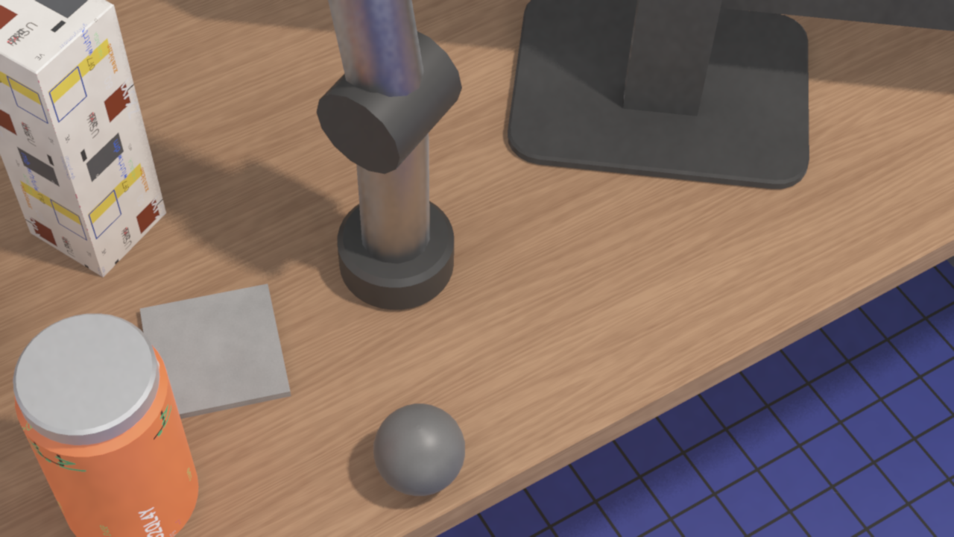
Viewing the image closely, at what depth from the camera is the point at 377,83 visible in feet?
2.81

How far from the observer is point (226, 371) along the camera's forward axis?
981mm

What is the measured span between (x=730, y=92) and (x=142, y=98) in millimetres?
438

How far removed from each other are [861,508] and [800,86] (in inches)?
27.34

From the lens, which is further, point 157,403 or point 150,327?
point 150,327

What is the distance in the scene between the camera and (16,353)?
0.99 meters

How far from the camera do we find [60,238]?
1.02 meters

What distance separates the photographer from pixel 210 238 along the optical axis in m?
1.05

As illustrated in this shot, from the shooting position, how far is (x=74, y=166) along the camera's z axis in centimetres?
93.6

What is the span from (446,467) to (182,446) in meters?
0.16

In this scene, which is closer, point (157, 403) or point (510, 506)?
point (157, 403)

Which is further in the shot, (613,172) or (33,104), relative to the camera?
(613,172)

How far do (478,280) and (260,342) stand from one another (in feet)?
0.51

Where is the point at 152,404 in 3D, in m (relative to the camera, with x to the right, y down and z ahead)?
(-0.176, 0.074, 0.817)

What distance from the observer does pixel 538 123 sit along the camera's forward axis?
1101 millimetres

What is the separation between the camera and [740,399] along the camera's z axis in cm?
173.9

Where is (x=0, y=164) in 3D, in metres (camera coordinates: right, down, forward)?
(-0.343, -0.075, 1.083)

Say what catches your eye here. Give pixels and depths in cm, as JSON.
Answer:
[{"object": "monitor", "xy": [668, 89], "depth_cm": 108.8}, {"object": "ball", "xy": [419, 450], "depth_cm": 89.8}]
